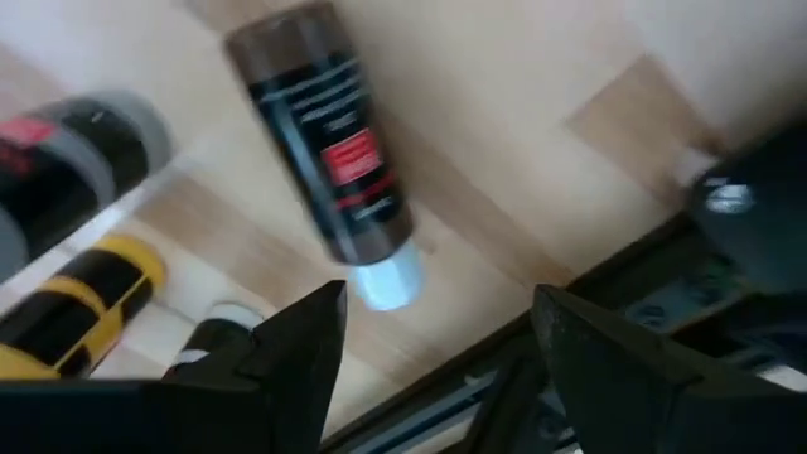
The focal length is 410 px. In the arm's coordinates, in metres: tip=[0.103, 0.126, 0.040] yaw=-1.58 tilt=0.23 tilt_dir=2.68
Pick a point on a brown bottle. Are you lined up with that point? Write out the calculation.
Brown bottle: pixel (330, 150)
Where the gripper would land: (450, 200)
Gap right in the picture: about -0.034 m
Gap up in the picture: about 0.031 m
Picture right, in the arm's axes = (cos(yaw), sin(yaw)) = (cos(-1.58), sin(-1.58)) = (-0.009, -1.000)
Picture up, in the arm's axes = (-sin(yaw), cos(yaw)) = (1.000, -0.009)
Move = gap right * picture right + gap up * picture up = -0.034 * (-0.009, -1.000) + 0.031 * (1.000, -0.009) = (0.031, 0.034) m
New position = tip + move = (0.103, 0.126) + (0.031, 0.034) = (0.134, 0.160) m
Distance to move = sqrt(0.031^2 + 0.034^2) = 0.046 m
Lined up (within 0.02 m)? 0.046 >= 0.02, so no
